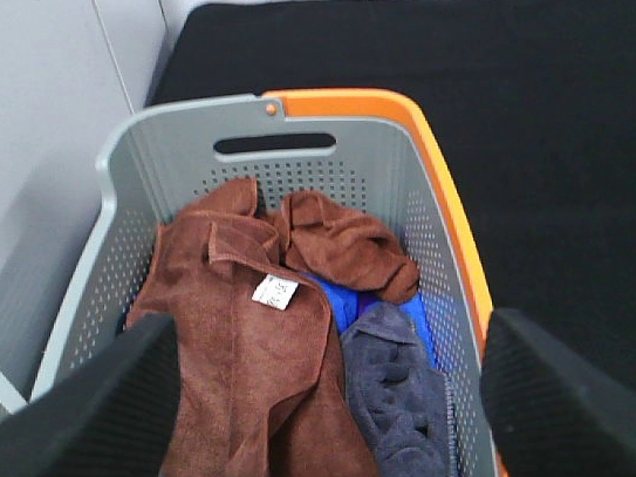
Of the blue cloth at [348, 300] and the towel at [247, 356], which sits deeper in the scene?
The blue cloth
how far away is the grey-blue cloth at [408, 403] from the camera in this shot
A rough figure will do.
Around 16 in
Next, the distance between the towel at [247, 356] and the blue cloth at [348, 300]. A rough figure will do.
Around 5 in
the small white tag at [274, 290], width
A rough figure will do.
Around 1 in
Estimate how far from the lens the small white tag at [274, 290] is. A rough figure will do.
Around 18 in
